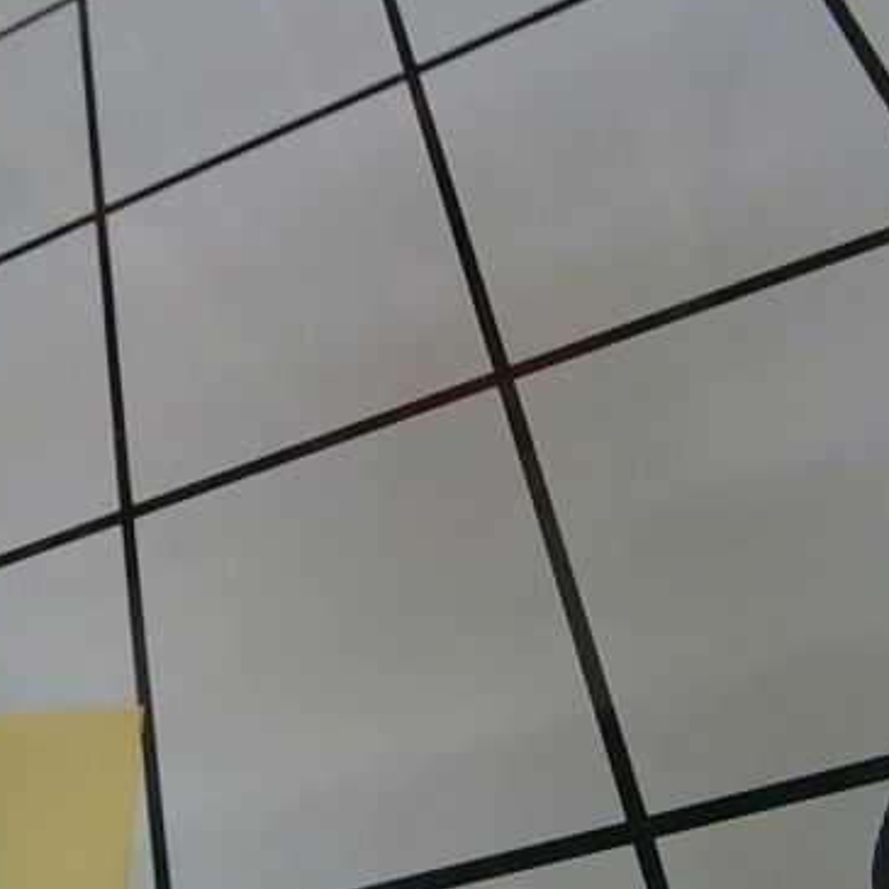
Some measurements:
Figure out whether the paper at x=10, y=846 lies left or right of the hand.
left

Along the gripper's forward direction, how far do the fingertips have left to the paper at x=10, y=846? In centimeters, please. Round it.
9 cm

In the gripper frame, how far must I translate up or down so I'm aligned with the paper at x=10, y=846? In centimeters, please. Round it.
10 cm down

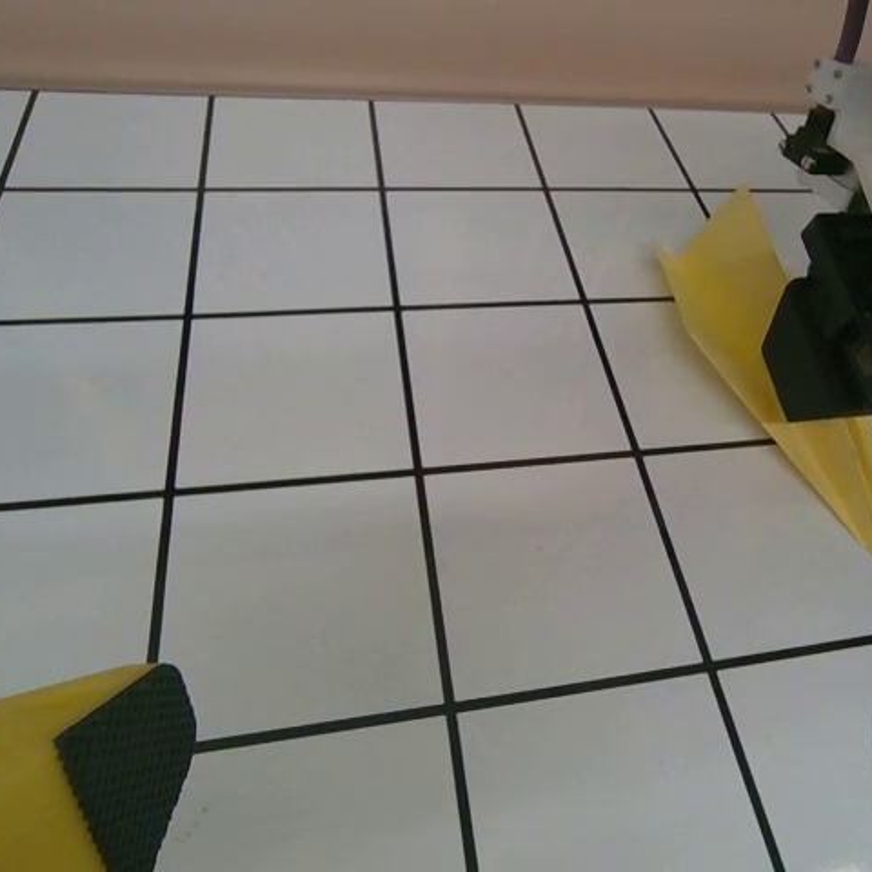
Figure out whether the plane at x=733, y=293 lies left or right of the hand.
right

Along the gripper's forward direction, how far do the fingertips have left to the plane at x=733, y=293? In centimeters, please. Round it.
30 cm

